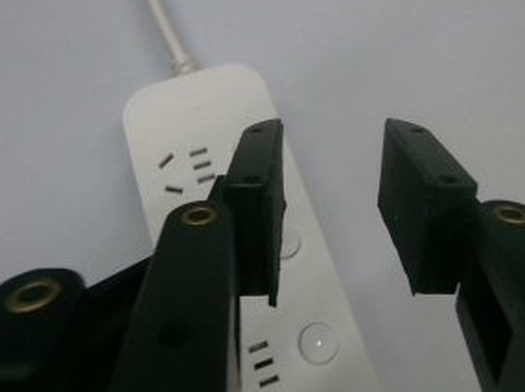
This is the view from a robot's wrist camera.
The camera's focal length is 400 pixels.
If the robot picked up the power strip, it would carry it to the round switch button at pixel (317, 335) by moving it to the right in the frame.
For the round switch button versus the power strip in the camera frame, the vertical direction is down.
